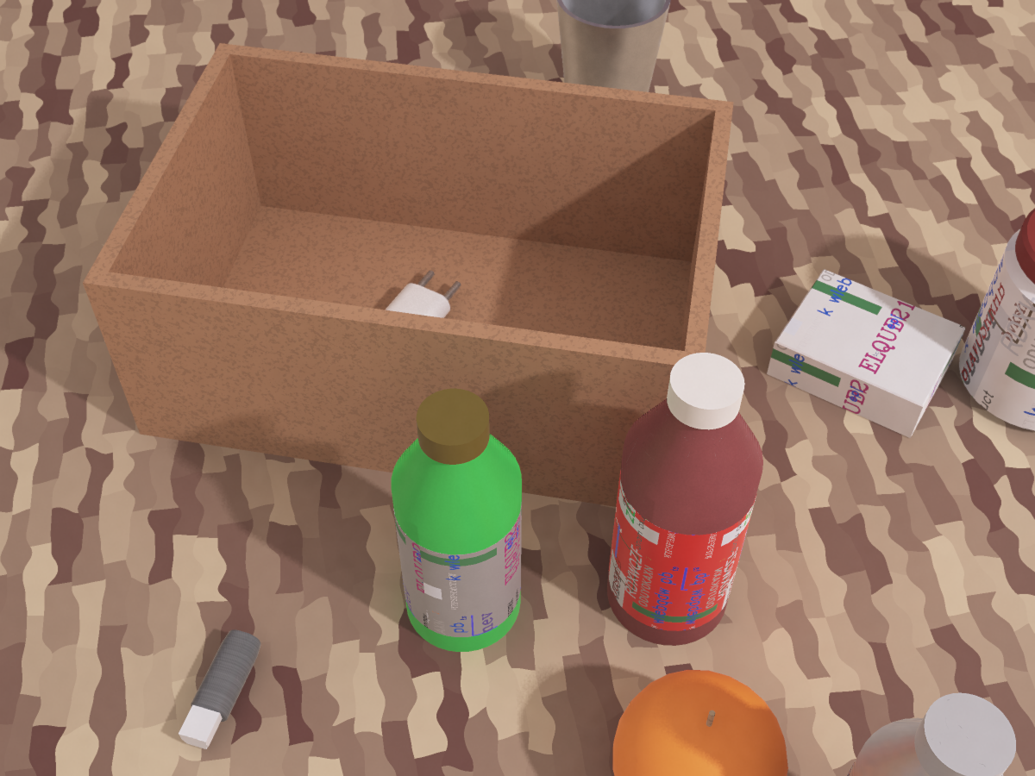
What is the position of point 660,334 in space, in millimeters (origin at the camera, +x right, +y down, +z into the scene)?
(85, -32, 734)

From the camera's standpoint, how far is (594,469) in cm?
63.6

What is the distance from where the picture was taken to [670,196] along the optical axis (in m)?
0.736

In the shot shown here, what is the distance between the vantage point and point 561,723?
57.9 centimetres

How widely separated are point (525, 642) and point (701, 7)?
56.6cm

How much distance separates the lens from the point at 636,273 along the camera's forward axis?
2.514 feet

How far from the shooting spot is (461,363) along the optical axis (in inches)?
23.24

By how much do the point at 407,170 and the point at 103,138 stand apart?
242 millimetres

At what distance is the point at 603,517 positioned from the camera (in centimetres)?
65.4

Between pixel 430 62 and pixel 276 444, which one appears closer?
pixel 276 444

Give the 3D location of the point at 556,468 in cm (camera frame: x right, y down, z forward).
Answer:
(2.0, 4.2, 64.1)

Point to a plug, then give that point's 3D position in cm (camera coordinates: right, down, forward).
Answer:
[220,687], at (-13.8, 14.0, 57.4)

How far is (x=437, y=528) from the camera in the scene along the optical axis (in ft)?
1.714

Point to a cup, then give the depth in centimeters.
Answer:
(611, 45), 77.9 centimeters

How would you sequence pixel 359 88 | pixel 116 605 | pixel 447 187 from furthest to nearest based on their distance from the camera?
pixel 447 187 > pixel 359 88 > pixel 116 605

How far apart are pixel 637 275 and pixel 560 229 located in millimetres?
57

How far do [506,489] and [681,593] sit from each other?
0.337 feet

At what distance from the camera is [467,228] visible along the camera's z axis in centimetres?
78.7

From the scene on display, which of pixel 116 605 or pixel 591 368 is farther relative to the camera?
pixel 116 605
